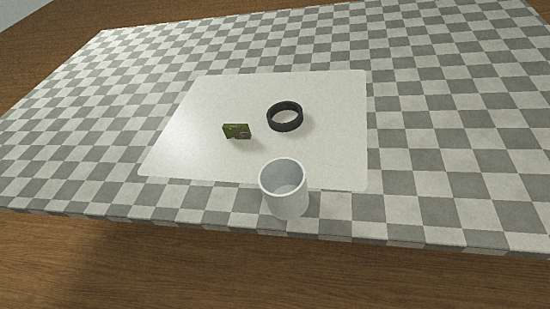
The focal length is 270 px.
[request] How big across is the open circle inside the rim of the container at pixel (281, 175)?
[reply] Around 0.078 metres
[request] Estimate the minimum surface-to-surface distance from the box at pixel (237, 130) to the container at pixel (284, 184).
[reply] Around 0.166 metres
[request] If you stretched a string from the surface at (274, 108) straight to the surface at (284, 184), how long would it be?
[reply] Around 0.237 metres
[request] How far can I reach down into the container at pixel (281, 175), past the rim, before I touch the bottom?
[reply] Around 0.086 metres
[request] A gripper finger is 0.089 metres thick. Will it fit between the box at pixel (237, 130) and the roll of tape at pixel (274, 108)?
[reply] No
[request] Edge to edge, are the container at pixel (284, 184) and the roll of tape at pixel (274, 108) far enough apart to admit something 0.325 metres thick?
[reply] No
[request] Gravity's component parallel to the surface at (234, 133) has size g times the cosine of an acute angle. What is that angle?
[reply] Around 0 degrees
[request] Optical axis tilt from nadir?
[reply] Around 42 degrees
